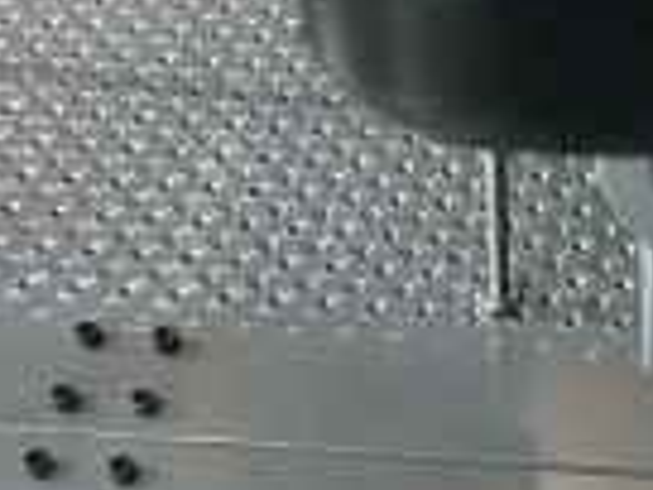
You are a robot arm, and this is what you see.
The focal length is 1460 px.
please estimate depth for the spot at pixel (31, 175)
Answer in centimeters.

The camera is 66.6 centimeters from the spot at pixel (31, 175).

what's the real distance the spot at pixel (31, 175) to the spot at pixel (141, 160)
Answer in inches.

About 1.8 inches.

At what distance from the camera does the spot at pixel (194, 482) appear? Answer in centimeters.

Roughly 54.8 centimeters from the viewpoint.

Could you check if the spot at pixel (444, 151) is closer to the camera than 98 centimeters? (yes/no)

Yes.

